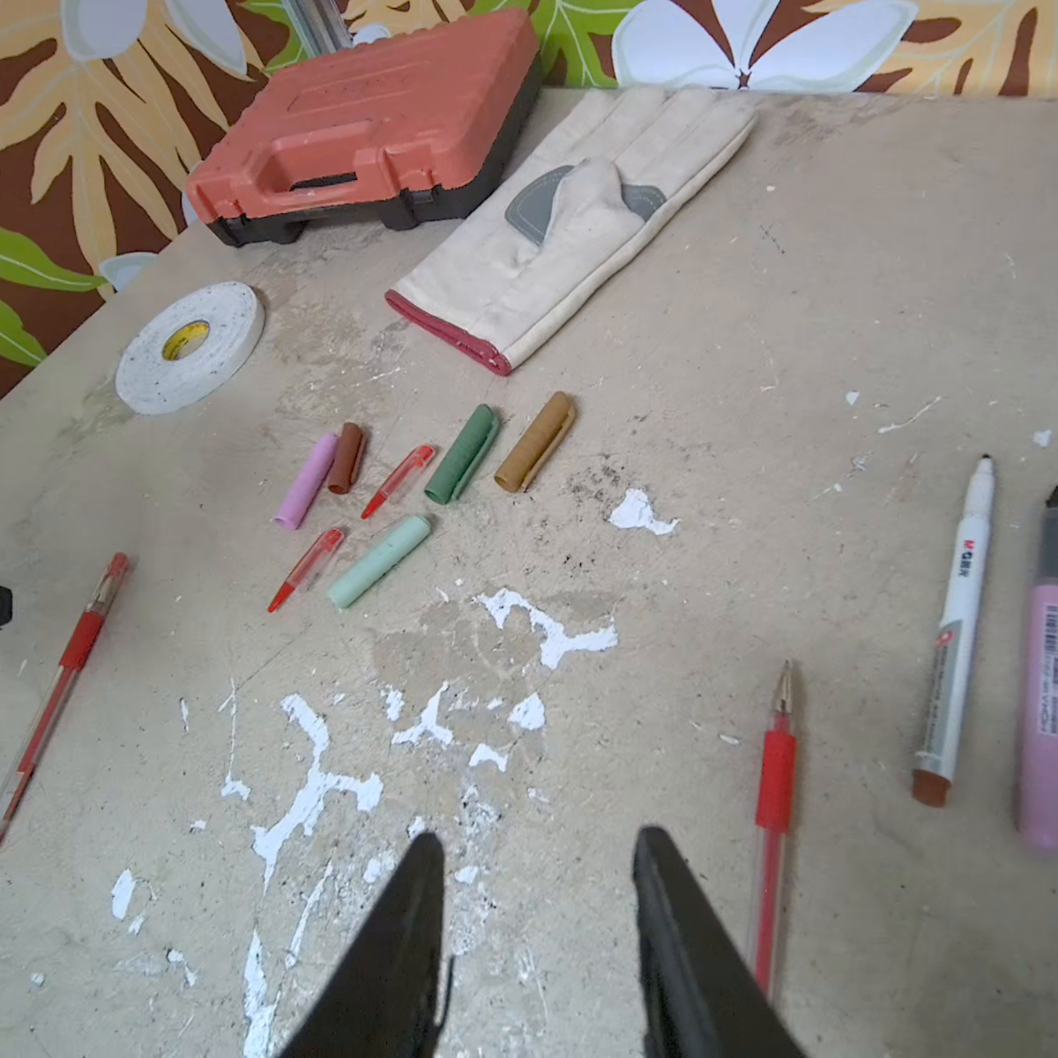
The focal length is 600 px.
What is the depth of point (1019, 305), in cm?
27.3
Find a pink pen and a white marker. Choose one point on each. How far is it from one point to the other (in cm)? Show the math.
Pink pen: at (1048, 696), depth ≈ 18.6 cm
White marker: at (954, 648), depth ≈ 20.1 cm
Difference across the image ≈ 2.2 cm
Depth difference = 20.1 - 18.6 = 1.5 cm
Total distance = √(difference across the image² + depth difference²) = √(2.2² + 1.5²) = 2.7 cm
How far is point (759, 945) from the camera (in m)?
0.184
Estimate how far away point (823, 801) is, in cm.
19.9
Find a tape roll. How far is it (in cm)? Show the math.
Position in the image: (190, 350)
Opposite edges: (122, 399), (256, 298)
Span in pixels = √((256 - 122)² + (399 - 298)²) = 168 px
True span ≈ 12.0 cm
Distance from the camera = focal length × true span / span in pixels = 600 × 12.0 / 168 = 42.9 cm
